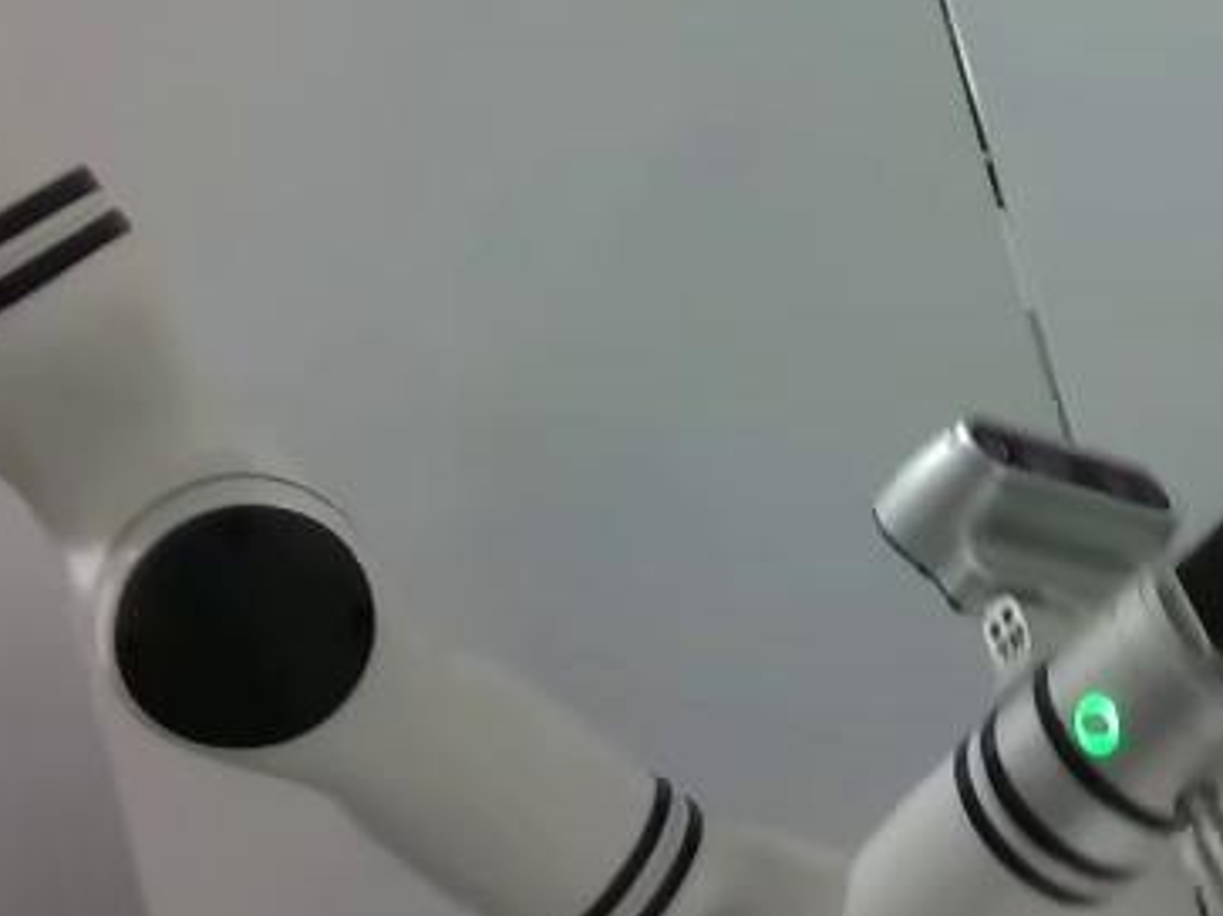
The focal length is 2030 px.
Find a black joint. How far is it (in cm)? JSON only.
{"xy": [247, 604], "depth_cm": 47.9}
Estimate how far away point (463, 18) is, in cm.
83.1
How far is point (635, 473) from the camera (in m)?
0.815
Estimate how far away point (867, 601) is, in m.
0.817
